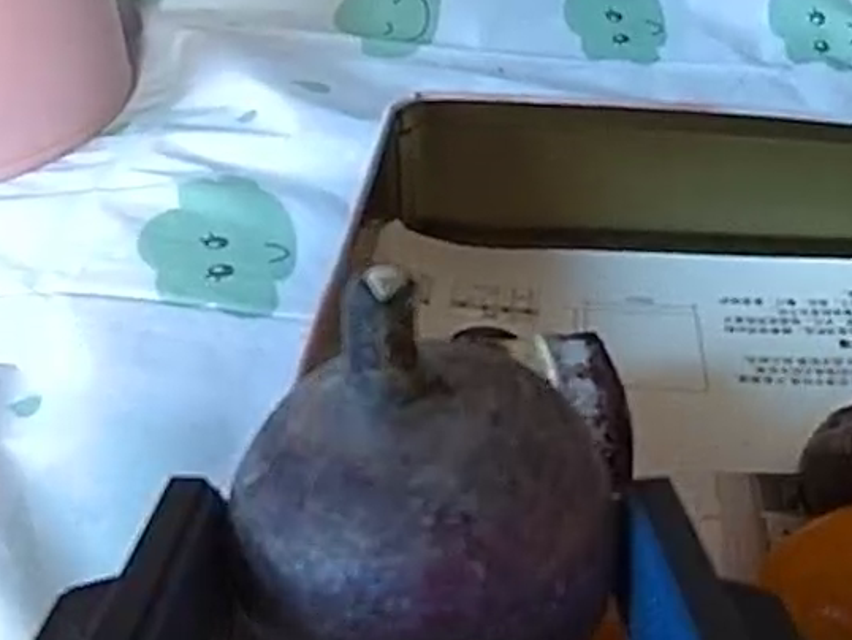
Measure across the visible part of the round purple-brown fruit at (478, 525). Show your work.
Actual span ≈ 4.5 cm
Edges: (249, 445), (620, 575)
Apparent span = √((620 - 249)² + (575 - 445)²) = 393 px
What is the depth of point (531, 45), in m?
0.394
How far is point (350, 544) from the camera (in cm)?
9.7
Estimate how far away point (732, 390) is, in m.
0.219
